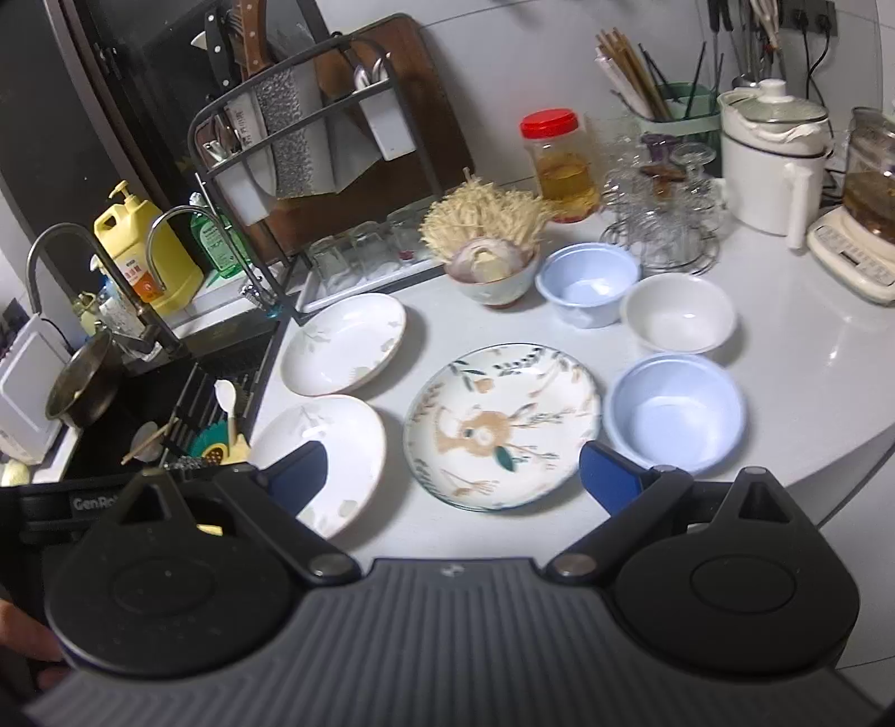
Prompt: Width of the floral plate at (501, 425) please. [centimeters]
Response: 18.4 cm

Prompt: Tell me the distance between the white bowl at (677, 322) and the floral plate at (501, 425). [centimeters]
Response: 23.0 cm

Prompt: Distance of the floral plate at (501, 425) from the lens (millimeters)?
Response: 385 mm

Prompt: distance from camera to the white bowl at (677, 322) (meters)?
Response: 0.413 m

